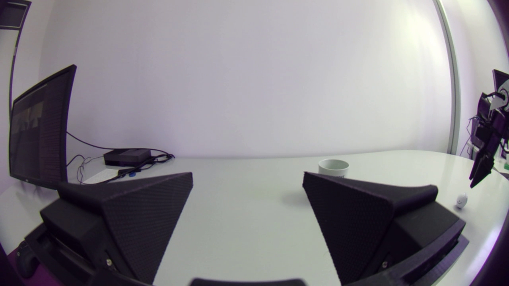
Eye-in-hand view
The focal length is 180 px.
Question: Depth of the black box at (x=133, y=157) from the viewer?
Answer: Around 68.1 cm.

